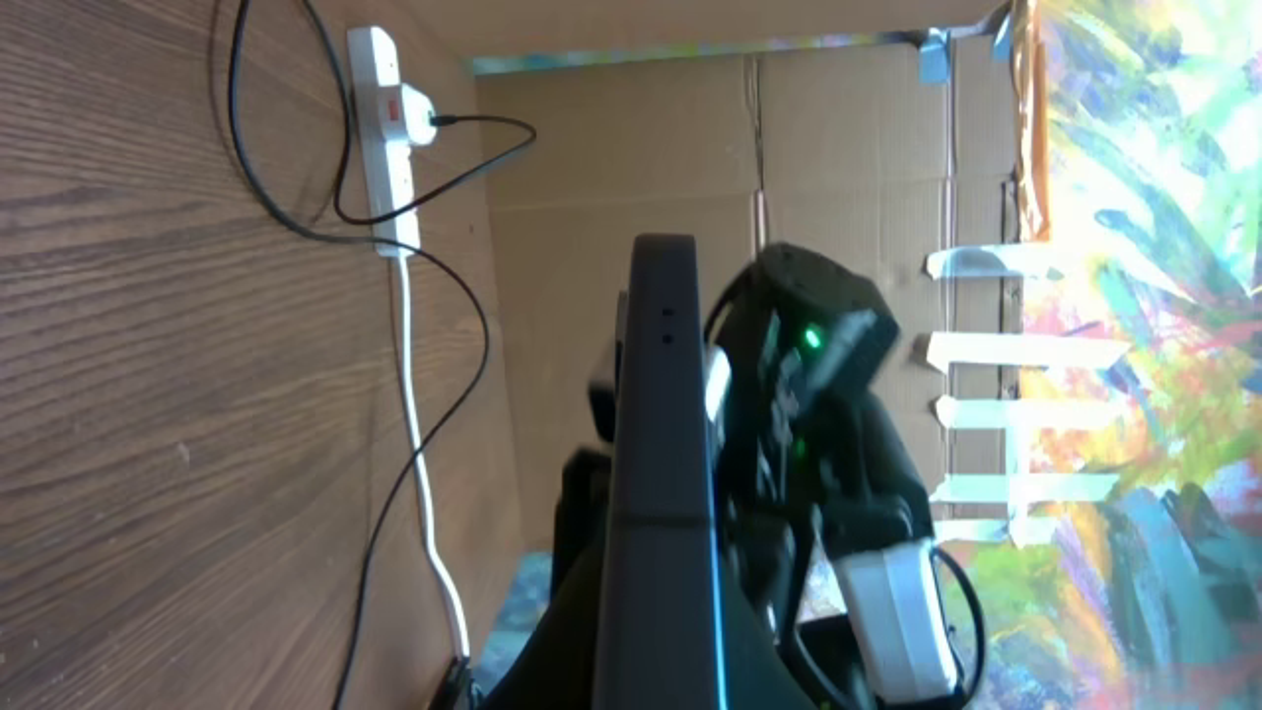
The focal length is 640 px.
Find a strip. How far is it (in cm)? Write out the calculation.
Location: (979, 348)
Edges: (927, 352), (1124, 352)
Apparent span = 1124 − 927 = 197 px
Real span ≈ 34.0 cm
Distance = focal length × real span ÷ apparent span = 640 × 34.0 ÷ 197 = 110.5 cm
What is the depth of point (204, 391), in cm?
35.7
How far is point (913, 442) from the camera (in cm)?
110.7
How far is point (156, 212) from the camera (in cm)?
33.2
